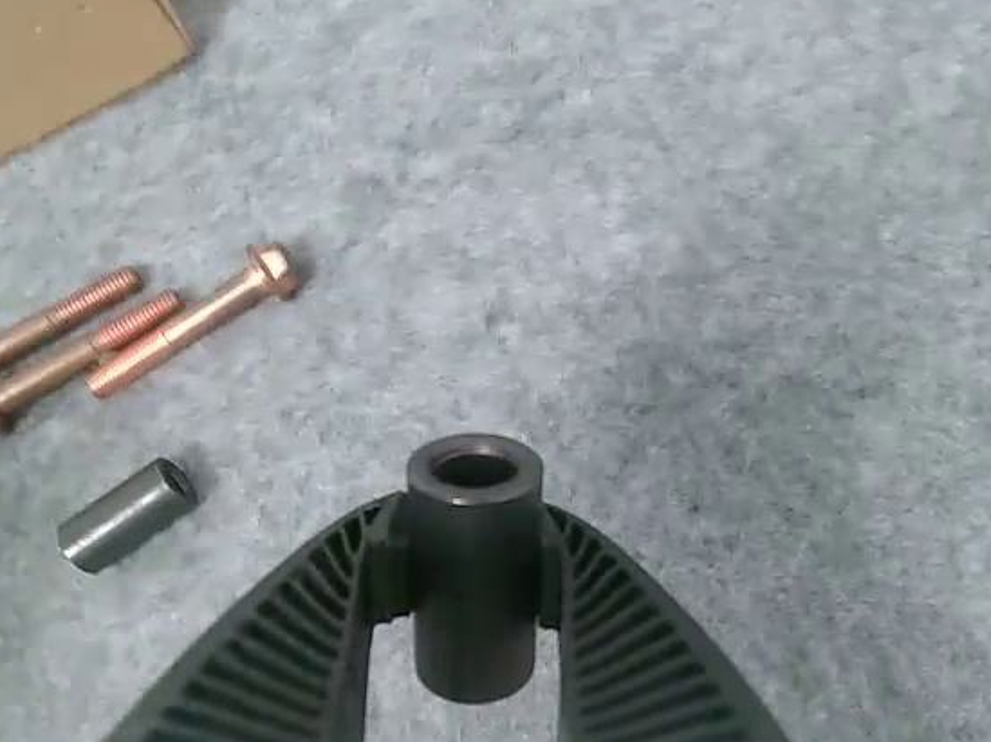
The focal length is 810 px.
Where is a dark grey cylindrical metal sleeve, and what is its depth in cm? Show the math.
Position in the image: (473, 585)
Edge pixels: (408, 568), (542, 568)
Size in the image = 542 - 408 = 134 px
Physical size ≈ 1.9 cm
Distance from the camera = focal length · physical size / size in the image = 810 · 1.9 / 134 = 11.5 cm
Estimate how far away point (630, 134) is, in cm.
26.7
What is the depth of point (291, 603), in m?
0.10
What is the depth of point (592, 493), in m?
0.23
